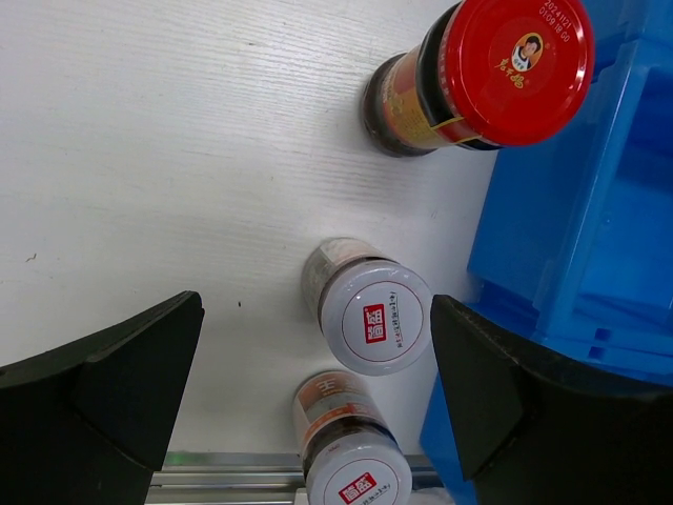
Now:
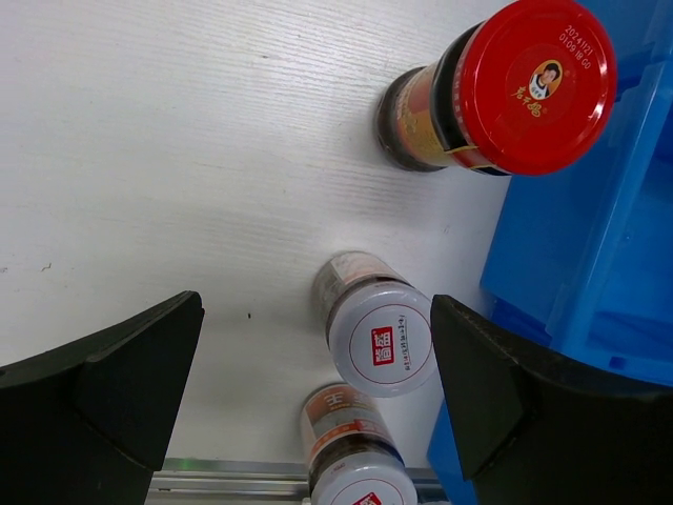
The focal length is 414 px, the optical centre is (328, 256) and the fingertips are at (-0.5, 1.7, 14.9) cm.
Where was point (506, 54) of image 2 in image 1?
[488, 27]
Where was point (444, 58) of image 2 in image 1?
[428, 37]
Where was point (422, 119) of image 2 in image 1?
[408, 98]
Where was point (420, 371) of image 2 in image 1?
[412, 348]
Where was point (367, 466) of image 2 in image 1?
[361, 446]
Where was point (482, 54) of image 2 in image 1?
[465, 28]
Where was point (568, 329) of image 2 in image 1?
[553, 307]
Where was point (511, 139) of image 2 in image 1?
[496, 110]
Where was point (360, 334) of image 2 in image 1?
[351, 312]
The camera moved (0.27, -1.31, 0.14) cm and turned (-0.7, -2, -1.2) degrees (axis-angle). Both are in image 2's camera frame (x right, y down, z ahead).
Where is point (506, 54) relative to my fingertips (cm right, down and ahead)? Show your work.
Same point in image 1: (488, 27)
Lens distortion: small
With the camera's turn undone = (488, 27) rotated by (0.7, 2, 1.2) degrees = (511, 21)
Shift in y = 21 - 54 = -33 px
Pixels from centre = 21 - 256 = -235 px
Depth = (focal length * move down - pixels from centre * move ahead) / shift = (414 * (-1.31) - (-235) * 0.14) / (-33) = (-542.34 - (-32.9)) / (-33) = -509.44 / (-33) = 15.4 cm
Right of the camera = (x - centre x) * depth / focal length = (506 - 328) * 15.4 / 414 = 6.6 cm
Down from the camera = (y - centre y) * depth / focal length = (54 - 256) * 15.4 / 414 = -7.5 cm
From the fingertips = (right, down, depth) - fingertips = (6.6, -7.5, 15.4) - (-0.5, 1.7, 14.9) = (7.1, -9.2, 0.5) cm
Would closing now pinch that exact spot? no
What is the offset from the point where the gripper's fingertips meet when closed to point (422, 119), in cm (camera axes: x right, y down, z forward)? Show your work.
Same point in image 1: (408, 98)
Lens distortion: small
With the camera's turn undone = (408, 98) rotated by (0.7, 2, 1.2) degrees = (427, 93)
Shift in y = 93 - 119 = -26 px
Pixels from centre = 93 - 256 = -163 px
Depth = (focal length * move down - pixels from centre * move ahead) / shift = (414 * (-1.31) - (-163) * 0.14) / (-26) = (-542.34 - (-22.82)) / (-26) = -519.52 / (-26) = 20.0 cm
Right of the camera = (x - centre x) * depth / focal length = (422 - 328) * 20.0 / 414 = 4.5 cm
Down from the camera = (y - centre y) * depth / focal length = (119 - 256) * 20.0 / 414 = -6.6 cm
From the fingertips = (right, down, depth) - fingertips = (4.5, -6.6, 20.0) - (-0.5, 1.7, 14.9) = (5.0, -8.3, 5.1) cm
Would closing now pinch that exact spot? no
